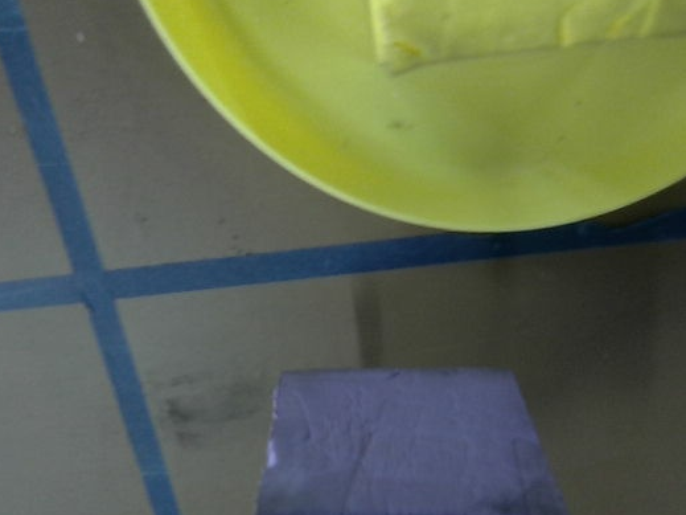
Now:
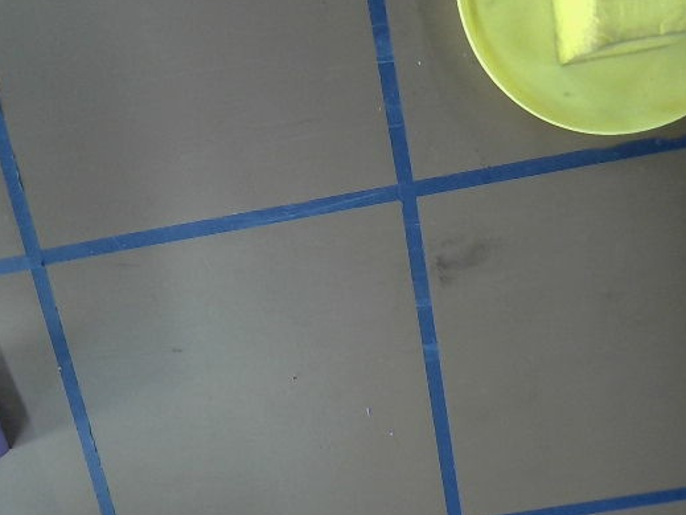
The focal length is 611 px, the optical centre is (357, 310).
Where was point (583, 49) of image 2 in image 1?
[386, 54]
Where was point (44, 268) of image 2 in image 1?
out of view
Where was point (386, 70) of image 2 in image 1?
[17, 50]
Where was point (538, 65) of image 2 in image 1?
[335, 58]
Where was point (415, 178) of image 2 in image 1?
[107, 265]
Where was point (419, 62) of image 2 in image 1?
[84, 36]
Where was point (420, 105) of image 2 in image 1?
[99, 127]
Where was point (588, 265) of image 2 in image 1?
hidden
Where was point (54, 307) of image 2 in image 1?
out of view
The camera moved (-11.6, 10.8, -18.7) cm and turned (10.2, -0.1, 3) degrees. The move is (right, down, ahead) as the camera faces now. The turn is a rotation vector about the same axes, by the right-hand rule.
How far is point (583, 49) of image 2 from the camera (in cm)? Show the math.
Match in image 1: (386, 54)
Lens distortion: small
With the camera's turn undone = (386, 54) rotated by (-10.2, 0.1, -3) degrees = (375, 173)
Disparity in x = 375 - 583 = -208 px
Pixels from centre = 375 - 357 = 18 px
Depth = (focal length × move right - pixels from centre × move ahead) / disparity = (611 × (-11.6) - 18 × (-18.7)) / (-208) = (-7087.6 - (-336.6)) / (-208) = -6751 / (-208) = 32.5 cm
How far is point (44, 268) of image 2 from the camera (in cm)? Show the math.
Match in image 1: out of view, so can't triangulate
Depth ≈ 40.1 cm
